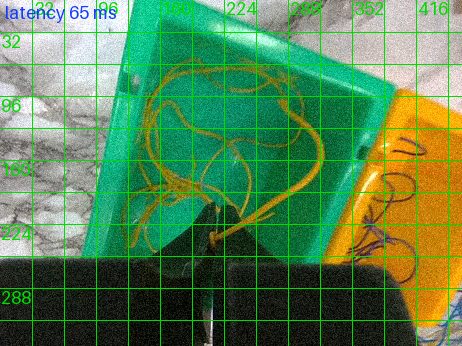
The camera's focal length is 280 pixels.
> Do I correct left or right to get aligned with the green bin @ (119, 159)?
Left.
